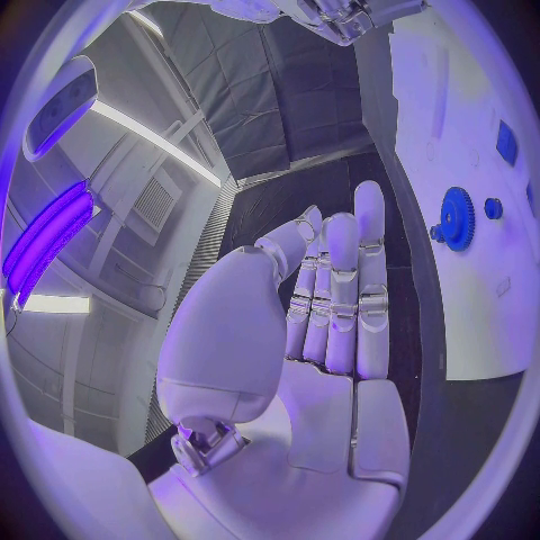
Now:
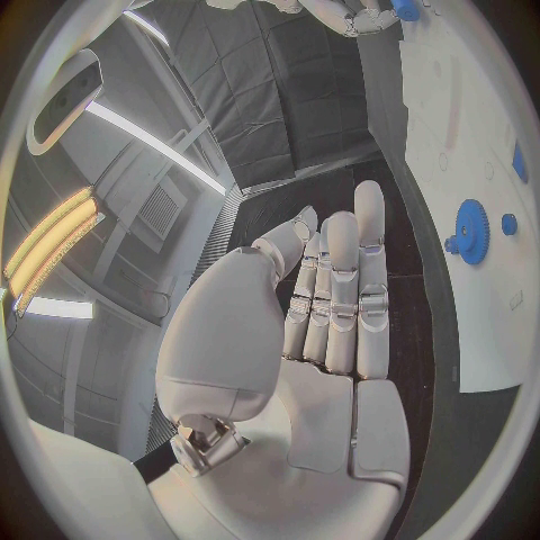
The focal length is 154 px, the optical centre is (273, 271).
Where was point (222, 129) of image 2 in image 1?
[217, 120]
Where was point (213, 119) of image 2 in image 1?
[208, 110]
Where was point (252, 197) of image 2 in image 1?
[247, 188]
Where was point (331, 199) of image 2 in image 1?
[326, 191]
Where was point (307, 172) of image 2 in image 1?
[302, 164]
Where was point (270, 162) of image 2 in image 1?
[265, 153]
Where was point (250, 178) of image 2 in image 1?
[245, 169]
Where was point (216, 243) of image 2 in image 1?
[211, 235]
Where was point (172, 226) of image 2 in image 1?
[167, 218]
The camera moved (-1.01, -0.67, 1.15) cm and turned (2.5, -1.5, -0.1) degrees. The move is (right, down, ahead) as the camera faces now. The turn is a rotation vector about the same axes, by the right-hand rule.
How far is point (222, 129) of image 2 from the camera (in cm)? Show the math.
Same point in image 1: (217, 120)
Lens distortion: too large to triangulate
Depth by eye ~ 100.9 cm
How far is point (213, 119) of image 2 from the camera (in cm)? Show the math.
Same point in image 1: (208, 110)
Lens distortion: too large to triangulate
Depth by eye ~ 94.5 cm
